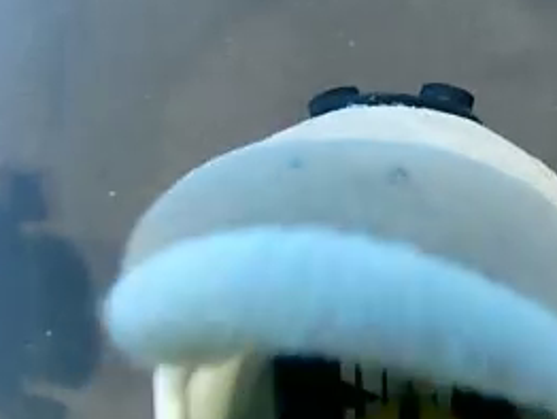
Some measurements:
Q: How do the spot at pixel (152, 128) and the spot at pixel (362, 56) compare, which is closer to the camera?
A: spot at pixel (362, 56)
Q: Work out which of the spot at pixel (294, 49) and the spot at pixel (26, 230) is closer to the camera.
A: spot at pixel (294, 49)
Q: distance from camera to the spot at pixel (481, 120) (centimetres)?
A: 13.3
Q: Estimate depth: the spot at pixel (111, 205). [centimetres]
A: 17.9
Q: I want to know how far the spot at pixel (292, 39) is from the camera. [centimetres]
A: 15.8
Q: What's the spatial distance between the spot at pixel (26, 230) and the spot at pixel (292, 39) (centimetres)?
A: 15.3
Q: What is the distance between the spot at pixel (362, 56) and the spot at pixel (152, 128), measured point to point (centimetres)?
A: 8.6
